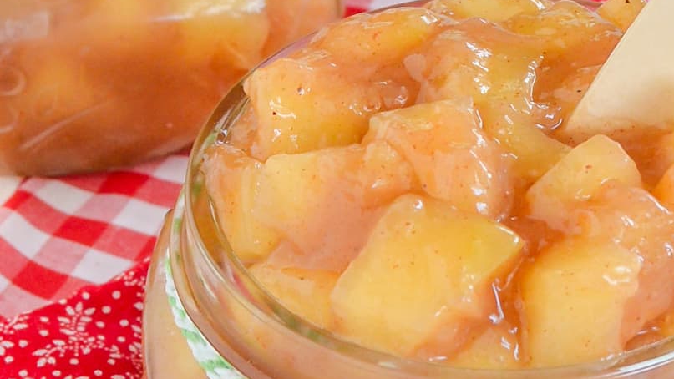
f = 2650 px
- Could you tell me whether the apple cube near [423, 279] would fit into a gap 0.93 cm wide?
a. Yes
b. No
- b
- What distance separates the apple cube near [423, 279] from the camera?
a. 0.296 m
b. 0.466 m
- a
